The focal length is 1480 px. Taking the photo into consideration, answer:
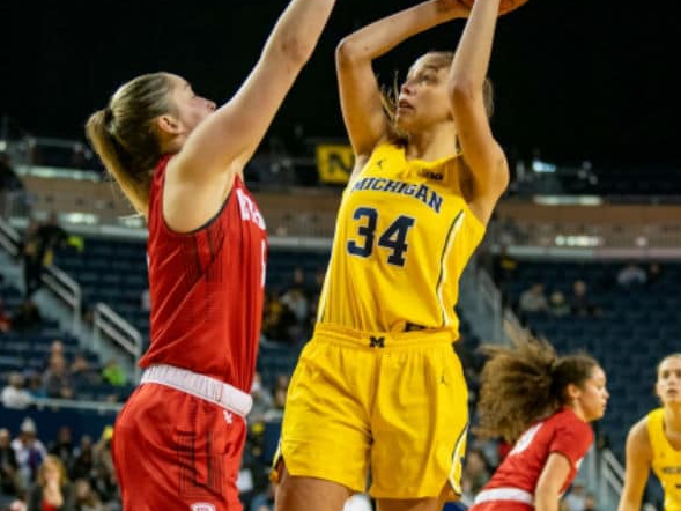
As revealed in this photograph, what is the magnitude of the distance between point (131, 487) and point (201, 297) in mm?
546

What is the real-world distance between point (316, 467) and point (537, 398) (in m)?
3.12

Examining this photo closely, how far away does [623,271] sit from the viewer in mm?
28191

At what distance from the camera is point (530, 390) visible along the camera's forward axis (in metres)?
7.64

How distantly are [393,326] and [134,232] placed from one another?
880 inches

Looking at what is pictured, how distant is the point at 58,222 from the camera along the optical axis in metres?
25.1

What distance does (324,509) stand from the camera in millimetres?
4691

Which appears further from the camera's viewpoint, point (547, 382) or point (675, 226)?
point (675, 226)

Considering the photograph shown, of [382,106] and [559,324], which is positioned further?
[559,324]

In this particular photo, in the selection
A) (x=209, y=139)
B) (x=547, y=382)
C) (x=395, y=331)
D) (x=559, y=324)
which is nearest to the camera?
(x=209, y=139)

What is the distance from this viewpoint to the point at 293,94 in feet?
100

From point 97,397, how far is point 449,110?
14848mm

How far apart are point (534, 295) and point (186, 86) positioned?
22476 millimetres

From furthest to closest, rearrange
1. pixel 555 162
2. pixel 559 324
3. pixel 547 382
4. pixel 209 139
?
1. pixel 555 162
2. pixel 559 324
3. pixel 547 382
4. pixel 209 139

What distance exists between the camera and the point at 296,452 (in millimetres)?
4764

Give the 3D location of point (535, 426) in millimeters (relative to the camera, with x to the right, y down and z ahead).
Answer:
(996, 869, 7530)

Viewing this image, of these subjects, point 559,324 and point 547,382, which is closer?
point 547,382

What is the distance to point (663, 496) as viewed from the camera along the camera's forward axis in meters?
20.9

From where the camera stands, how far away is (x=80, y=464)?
16002 millimetres

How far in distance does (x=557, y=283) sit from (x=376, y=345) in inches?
916

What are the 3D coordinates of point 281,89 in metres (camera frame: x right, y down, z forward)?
(-0.16, -0.44, 3.97)

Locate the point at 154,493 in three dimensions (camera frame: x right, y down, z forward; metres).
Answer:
(-0.49, 0.63, 3.93)

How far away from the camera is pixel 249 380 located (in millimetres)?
4202
